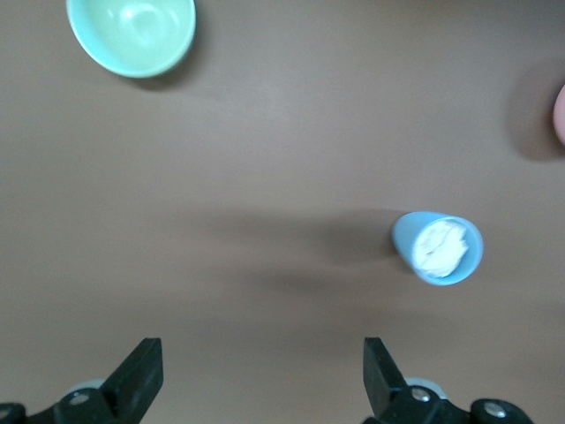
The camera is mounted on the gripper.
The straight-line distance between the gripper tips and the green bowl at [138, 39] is 40.8 cm.
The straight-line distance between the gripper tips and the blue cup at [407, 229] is 30.8 cm.
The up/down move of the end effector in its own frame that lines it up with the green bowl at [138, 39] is 25.4 cm up.
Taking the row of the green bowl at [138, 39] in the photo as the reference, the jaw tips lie below it.
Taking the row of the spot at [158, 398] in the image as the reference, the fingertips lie above it.
